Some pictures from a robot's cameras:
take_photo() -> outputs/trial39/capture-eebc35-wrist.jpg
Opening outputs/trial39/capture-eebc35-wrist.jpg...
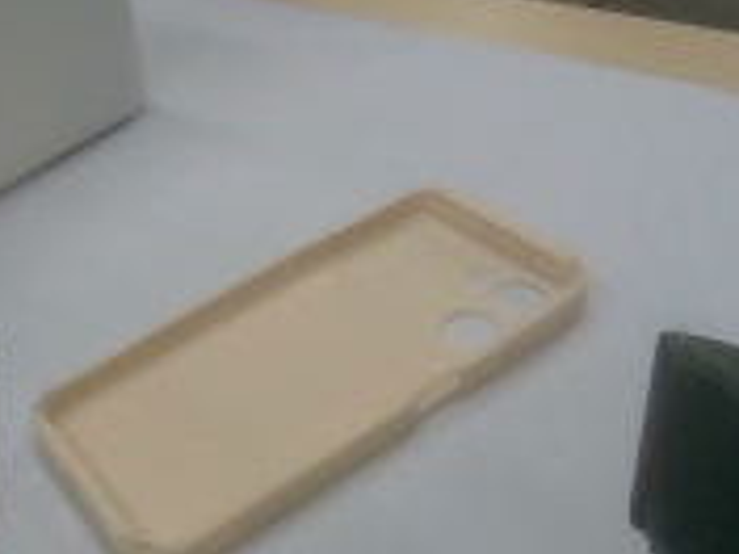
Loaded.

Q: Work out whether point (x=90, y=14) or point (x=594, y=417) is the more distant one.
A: Point (x=90, y=14)
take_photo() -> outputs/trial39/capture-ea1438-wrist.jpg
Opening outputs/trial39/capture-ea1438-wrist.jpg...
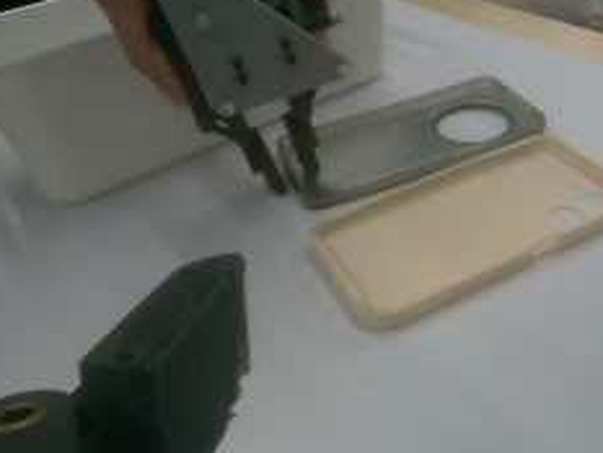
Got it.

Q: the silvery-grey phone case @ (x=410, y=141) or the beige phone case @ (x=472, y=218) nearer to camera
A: The beige phone case
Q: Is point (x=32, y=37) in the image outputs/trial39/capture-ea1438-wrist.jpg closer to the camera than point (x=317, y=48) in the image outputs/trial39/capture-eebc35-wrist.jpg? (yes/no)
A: Yes
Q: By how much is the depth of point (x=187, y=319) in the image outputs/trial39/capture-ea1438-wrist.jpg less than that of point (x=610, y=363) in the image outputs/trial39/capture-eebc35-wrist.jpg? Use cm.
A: 20.5cm
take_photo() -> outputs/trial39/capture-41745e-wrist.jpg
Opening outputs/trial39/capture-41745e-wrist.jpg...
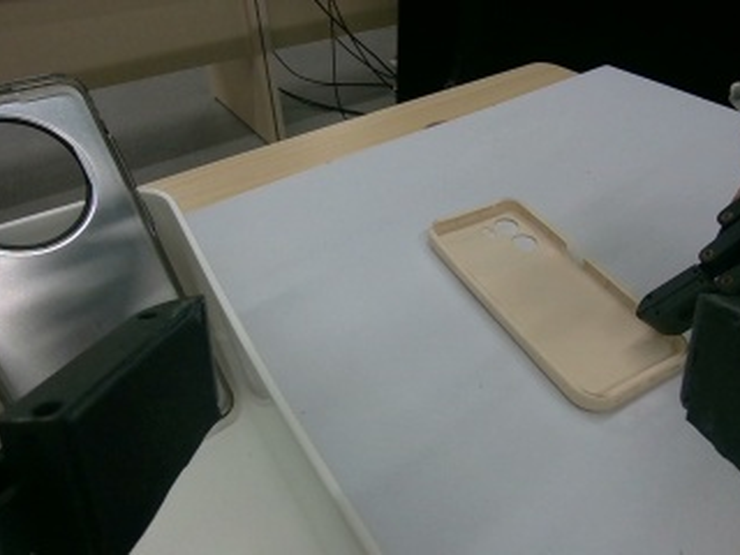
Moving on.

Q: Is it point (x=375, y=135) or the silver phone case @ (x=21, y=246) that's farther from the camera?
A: Point (x=375, y=135)
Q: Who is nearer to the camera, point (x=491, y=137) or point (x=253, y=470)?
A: Point (x=253, y=470)
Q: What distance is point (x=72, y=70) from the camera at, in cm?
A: About 141.6cm
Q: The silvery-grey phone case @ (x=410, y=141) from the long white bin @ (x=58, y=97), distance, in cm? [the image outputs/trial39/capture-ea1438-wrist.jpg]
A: About 20.9cm
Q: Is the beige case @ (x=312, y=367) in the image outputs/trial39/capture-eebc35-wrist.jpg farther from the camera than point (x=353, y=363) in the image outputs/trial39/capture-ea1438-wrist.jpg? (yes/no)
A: Yes
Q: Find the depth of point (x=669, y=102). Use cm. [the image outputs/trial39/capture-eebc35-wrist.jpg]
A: About 39.9cm
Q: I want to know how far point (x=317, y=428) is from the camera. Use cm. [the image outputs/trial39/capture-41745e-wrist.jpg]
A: About 24.5cm
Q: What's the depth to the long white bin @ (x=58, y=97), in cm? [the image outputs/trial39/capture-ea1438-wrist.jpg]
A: About 33.8cm
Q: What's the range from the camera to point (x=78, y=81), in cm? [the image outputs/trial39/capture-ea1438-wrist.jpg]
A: About 33.9cm
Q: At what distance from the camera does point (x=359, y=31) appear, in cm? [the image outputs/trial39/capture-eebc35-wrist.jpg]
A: About 48.0cm
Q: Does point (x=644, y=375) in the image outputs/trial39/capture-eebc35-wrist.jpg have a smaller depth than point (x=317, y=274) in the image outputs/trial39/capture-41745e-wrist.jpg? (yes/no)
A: Yes
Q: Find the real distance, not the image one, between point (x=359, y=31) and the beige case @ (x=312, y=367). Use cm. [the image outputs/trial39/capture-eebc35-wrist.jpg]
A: About 24.9cm
